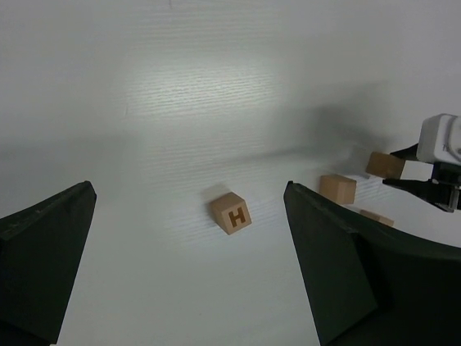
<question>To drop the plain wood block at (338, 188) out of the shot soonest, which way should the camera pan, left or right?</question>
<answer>Left</answer>
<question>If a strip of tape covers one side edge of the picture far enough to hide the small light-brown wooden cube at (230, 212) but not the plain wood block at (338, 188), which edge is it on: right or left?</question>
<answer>Left</answer>
